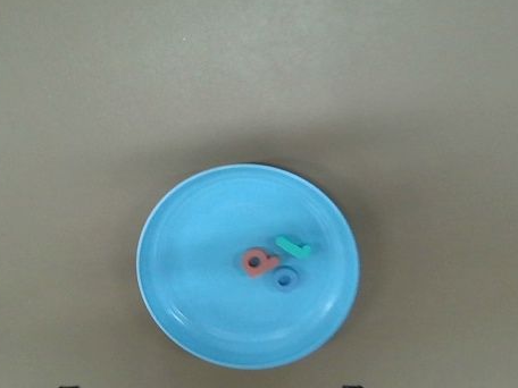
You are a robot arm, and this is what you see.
Set the gripper width for the blue plate: how wide is it, in cm?
Maybe 19.6 cm.
From this vantage point, how far off is the blue plate, in cm?
Roughly 42.4 cm from the viewpoint.
